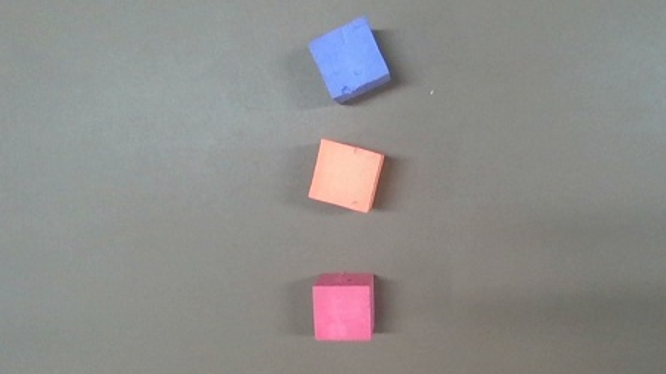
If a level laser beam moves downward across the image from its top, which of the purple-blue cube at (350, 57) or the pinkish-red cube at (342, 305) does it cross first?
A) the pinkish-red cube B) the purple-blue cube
B
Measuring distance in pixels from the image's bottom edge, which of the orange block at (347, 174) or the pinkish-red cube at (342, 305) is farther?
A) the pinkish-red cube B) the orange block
B
